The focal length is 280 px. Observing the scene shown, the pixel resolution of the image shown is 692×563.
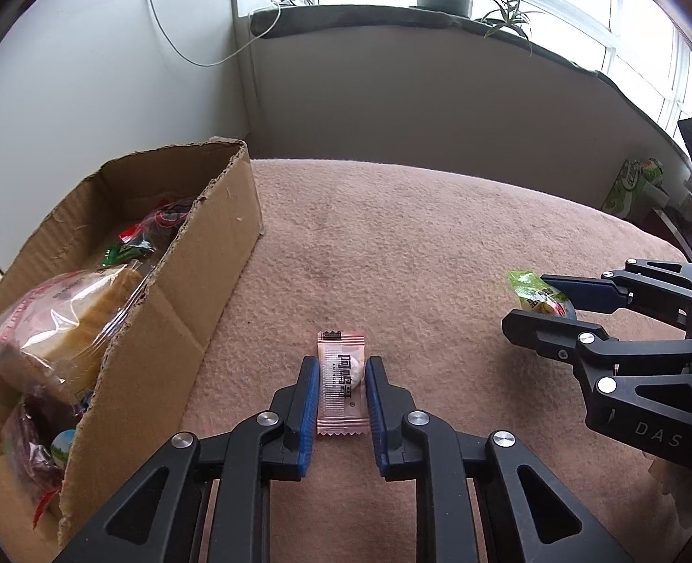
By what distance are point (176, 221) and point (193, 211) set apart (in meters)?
0.06

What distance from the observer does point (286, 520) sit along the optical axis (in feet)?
0.26

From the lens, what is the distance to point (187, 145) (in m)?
0.15

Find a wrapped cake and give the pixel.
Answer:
[58, 318]

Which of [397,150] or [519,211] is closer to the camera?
[519,211]

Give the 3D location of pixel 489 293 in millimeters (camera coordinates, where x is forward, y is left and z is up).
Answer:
(153, -85, -7)

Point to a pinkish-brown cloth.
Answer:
(394, 243)

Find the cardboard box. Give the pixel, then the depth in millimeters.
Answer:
(163, 280), 85 millimeters

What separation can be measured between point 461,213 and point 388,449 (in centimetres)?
18.1

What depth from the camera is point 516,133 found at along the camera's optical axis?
53.0 centimetres

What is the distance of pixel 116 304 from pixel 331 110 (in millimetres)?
618

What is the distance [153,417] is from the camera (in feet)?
0.26

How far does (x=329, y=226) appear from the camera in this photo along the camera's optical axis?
184 mm

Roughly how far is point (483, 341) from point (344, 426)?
0.270ft

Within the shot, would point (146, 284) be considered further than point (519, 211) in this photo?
No

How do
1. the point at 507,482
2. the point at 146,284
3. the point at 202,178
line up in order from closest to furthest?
the point at 507,482 → the point at 146,284 → the point at 202,178

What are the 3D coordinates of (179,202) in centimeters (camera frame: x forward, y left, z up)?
(15.8, 10.9, 5.3)

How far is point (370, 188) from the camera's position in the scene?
214mm

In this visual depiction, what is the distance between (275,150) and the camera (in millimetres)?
659

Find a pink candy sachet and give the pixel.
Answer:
(341, 391)

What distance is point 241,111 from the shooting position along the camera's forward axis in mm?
547
